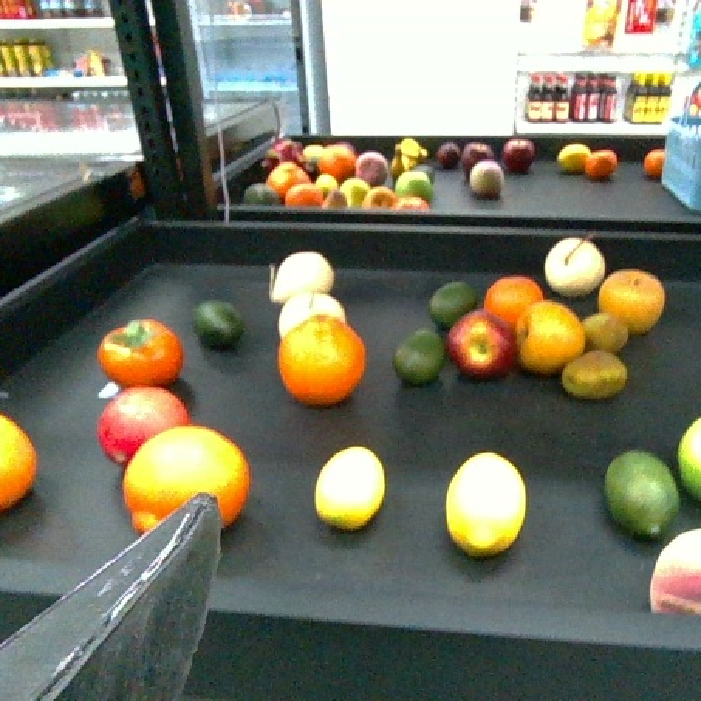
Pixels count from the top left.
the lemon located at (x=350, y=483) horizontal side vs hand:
left
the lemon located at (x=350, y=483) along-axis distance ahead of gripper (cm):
33.3
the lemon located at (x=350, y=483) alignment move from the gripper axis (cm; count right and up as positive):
(-6.4, -27.0)
